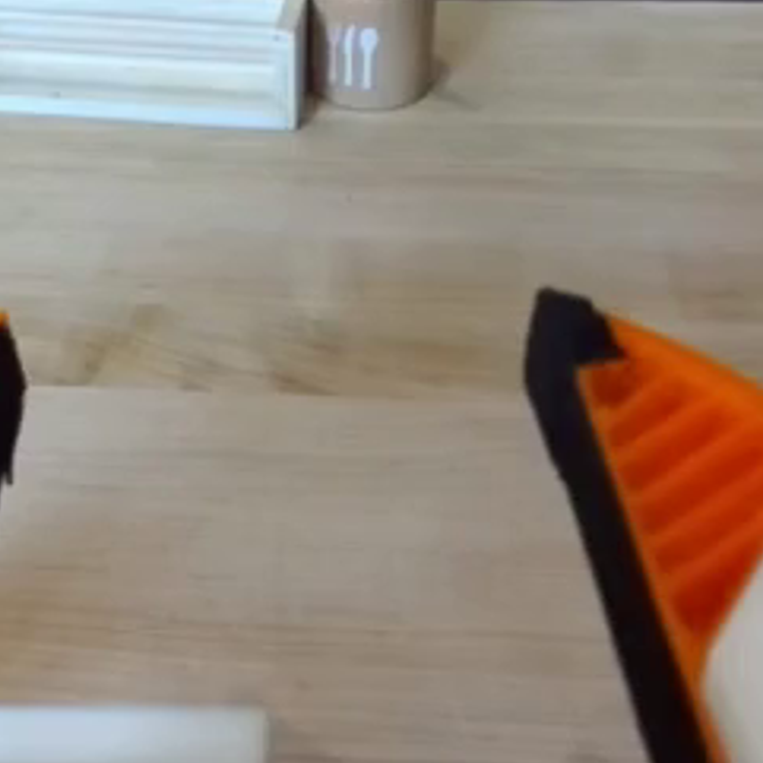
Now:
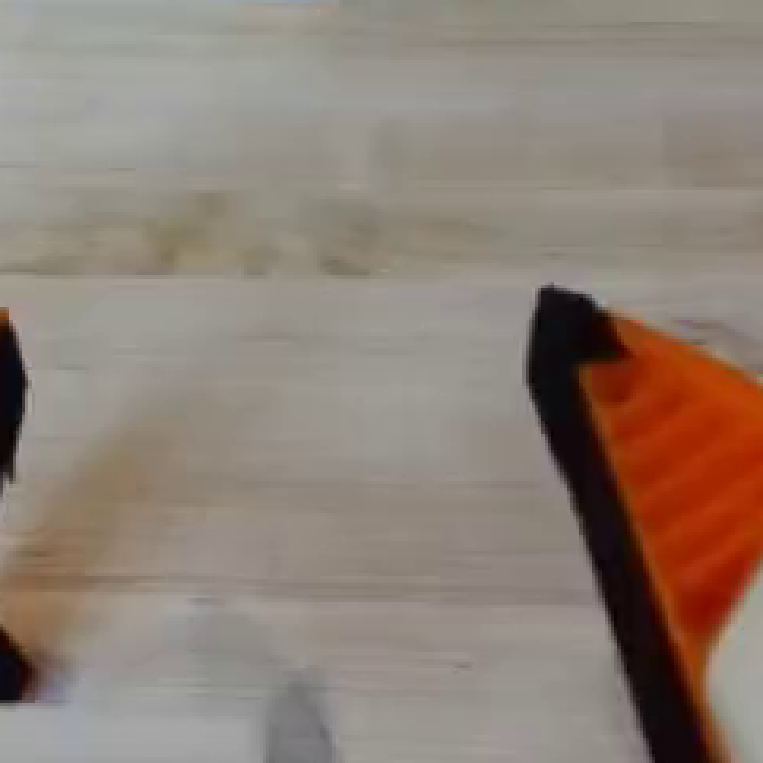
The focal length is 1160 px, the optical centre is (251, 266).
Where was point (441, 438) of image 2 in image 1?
[421, 576]
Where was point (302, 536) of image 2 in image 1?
[236, 691]
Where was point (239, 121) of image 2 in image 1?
[185, 239]
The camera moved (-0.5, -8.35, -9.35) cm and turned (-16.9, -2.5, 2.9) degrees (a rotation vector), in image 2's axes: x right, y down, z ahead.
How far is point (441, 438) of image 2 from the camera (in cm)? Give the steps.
Same point in image 1: (421, 576)
Lens distortion: small
Corrected for the turn = (421, 576) rotated by (16.9, 2.5, -2.9) degrees = (474, 218)
Disparity in y = 218 − 438 = -220 px
Pixels from centre = 218 − 266 = -48 px
Depth = (focal length × move down − pixels from centre × move ahead) ÷ disparity = (1160 × (-8.35) − (-48) × (-9.35)) ÷ (-220) = (-9686 − 448.8) ÷ (-220) = -10134.8 ÷ (-220) = 46.1 cm
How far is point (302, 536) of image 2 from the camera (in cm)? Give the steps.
Same point in image 1: (236, 691)
Lens distortion: small
Corrected for the turn = (236, 691) rotated by (16.9, 2.5, -2.9) degrees = (298, 330)
Disparity in y = 330 − 536 = -206 px
Pixels from centre = 330 − 266 = 64 px
Depth = (focal length × move down − pixels from centre × move ahead) ÷ disparity = (1160 × (-8.35) − 64 × (-9.35)) ÷ (-206) = (-9686 − (-598.4)) ÷ (-206) = -9087.6 ÷ (-206) = 44.1 cm
